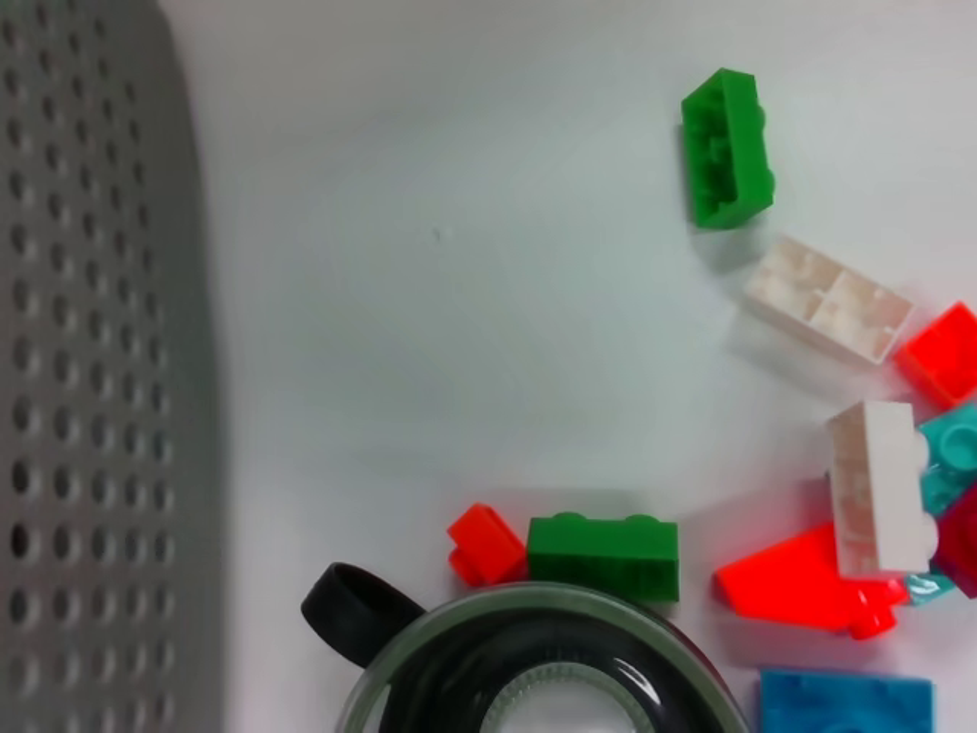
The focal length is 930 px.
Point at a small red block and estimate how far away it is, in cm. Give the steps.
Pixel: (484, 544)
Edge pixels: (461, 575), (511, 530)
Apparent size = √((511 - 461)² + (575 - 530)²) = 67 px
Actual size ≈ 1.5 cm
Depth = focal length × actual size / apparent size = 930 × 1.5 / 67 = 20.8 cm
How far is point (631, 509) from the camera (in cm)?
20.7
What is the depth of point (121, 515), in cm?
17.4
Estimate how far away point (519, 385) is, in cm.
21.7
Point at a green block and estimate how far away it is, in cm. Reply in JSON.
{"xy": [603, 553], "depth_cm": 19.1}
